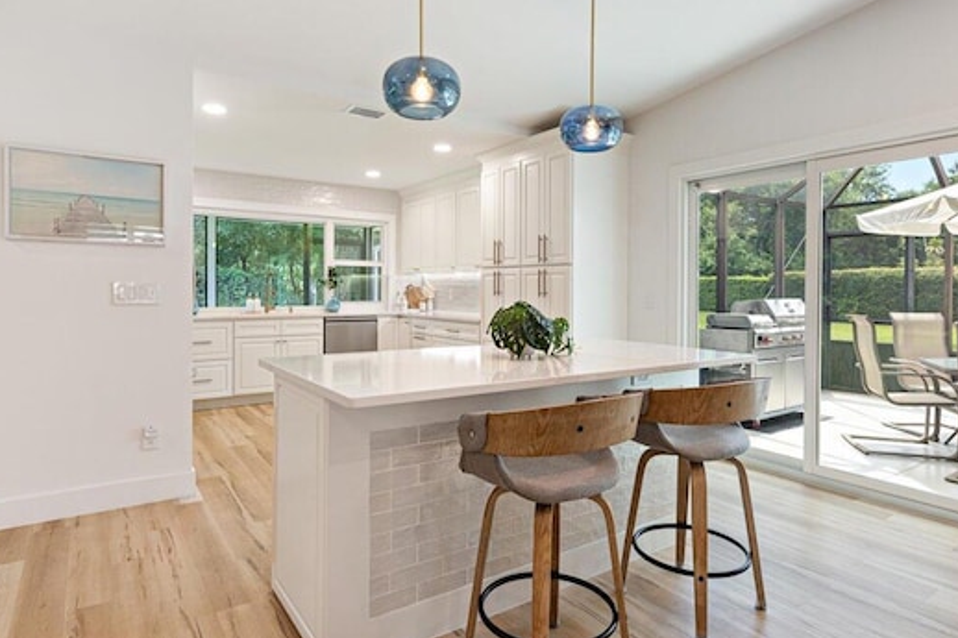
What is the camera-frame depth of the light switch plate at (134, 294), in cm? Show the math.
Edge pixels: (110, 293), (158, 293)
Actual size parallel to the image plane ≈ 26.2 cm
Size in pixels = 158 - 110 = 48 px
Focal length ≈ 580 px
Distance = focal length × actual size / size in pixels = 580 × 26.2 / 48 = 316.6 cm
